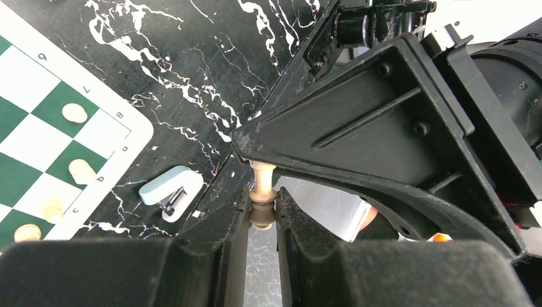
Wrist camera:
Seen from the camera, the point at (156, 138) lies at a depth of 30.8 cm.
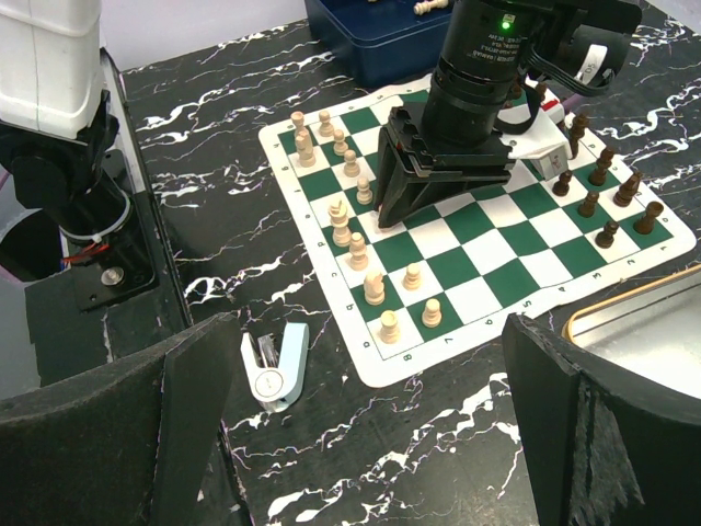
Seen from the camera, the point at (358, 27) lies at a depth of 64.7 cm.
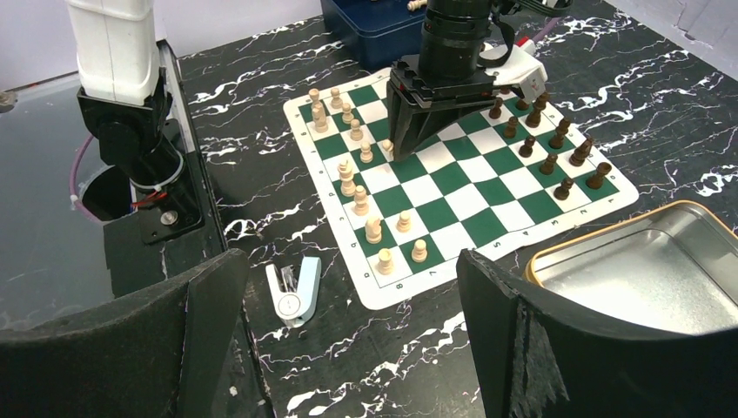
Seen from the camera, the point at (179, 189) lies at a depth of 45.6 cm.
